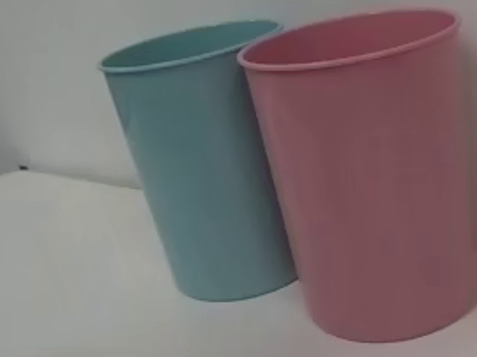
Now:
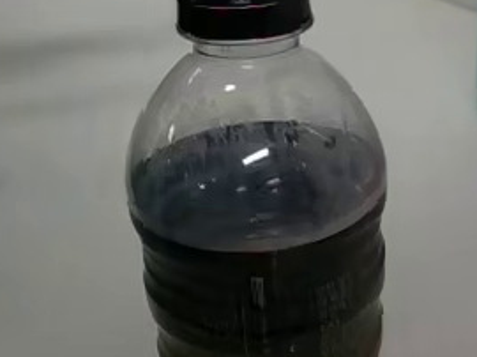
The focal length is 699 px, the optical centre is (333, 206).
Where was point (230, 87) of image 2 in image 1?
out of view
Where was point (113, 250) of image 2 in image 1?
out of view
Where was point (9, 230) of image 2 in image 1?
out of view
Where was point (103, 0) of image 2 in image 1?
out of view
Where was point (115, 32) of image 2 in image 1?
out of view
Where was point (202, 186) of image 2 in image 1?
out of view
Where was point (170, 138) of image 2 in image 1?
out of view
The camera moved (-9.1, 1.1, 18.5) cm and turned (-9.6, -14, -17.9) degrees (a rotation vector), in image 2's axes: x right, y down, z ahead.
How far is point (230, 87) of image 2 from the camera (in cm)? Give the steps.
Same point in image 1: out of view, so can't triangulate
Estimated depth ≈ 15.7 cm
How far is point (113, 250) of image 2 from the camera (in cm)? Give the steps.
Same point in image 1: out of view, so can't triangulate
Estimated depth ≈ 36.7 cm
